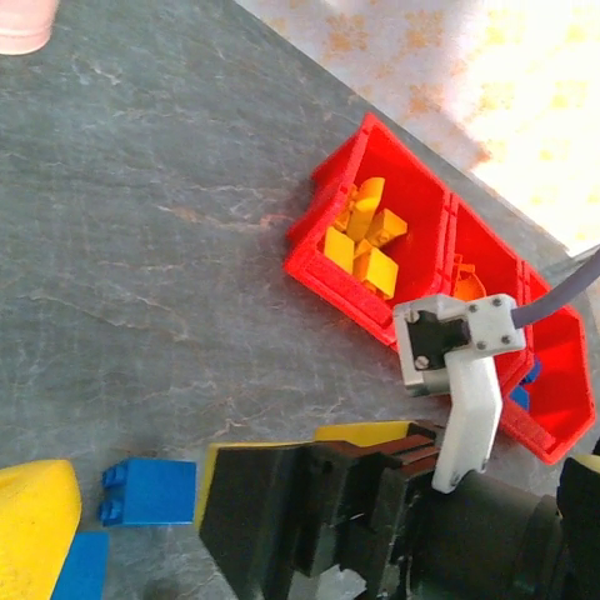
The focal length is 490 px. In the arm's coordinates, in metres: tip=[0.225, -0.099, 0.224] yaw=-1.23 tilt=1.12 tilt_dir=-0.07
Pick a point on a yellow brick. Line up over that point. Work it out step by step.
Yellow brick: pixel (374, 268)
Where the gripper would land: (40, 541)
Offset right in the image ≈ 0.199 m
Offset up in the image ≈ 0.217 m
Image right, in the arm's axes = (cos(yaw), sin(yaw)) = (cos(-1.23), sin(-1.23)) = (0.334, -0.942)
Image up, in the arm's axes = (-sin(yaw), cos(yaw)) = (0.942, 0.334)
Move = offset right × image right + offset up × image up = 0.199 × (0.334, -0.942) + 0.217 × (0.942, 0.334) = (0.271, -0.115) m
New position = tip + move = (0.225, -0.099) + (0.271, -0.115) = (0.496, -0.214) m
Length of the move = √(0.271² + (-0.115)²) = 0.294 m
Lined up already (within 0.02 m)? 0.294 ≥ 0.02, so no
